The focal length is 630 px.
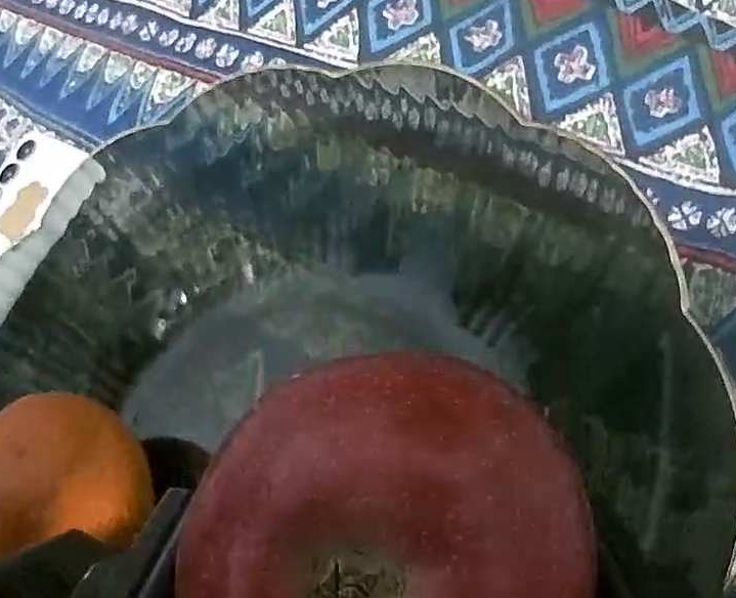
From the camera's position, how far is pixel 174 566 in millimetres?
87

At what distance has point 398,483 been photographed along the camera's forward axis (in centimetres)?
6.9

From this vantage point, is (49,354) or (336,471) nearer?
(336,471)

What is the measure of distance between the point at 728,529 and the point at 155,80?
0.932ft

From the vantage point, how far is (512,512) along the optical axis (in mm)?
69

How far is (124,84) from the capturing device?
0.280m

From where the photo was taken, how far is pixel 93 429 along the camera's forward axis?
17.0 cm

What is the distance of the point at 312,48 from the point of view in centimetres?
24.7

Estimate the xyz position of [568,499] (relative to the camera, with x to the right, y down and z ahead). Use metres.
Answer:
(0.026, 0.025, 0.075)

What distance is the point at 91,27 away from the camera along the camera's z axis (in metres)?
0.298

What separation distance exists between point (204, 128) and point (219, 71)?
0.132 feet

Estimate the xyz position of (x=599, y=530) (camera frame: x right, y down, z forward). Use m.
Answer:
(0.034, 0.034, 0.084)

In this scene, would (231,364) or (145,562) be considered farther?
(231,364)

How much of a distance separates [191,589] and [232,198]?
7.00 inches

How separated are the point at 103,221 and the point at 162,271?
0.137 feet

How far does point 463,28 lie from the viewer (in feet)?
0.730

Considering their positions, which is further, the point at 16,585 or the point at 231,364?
the point at 231,364
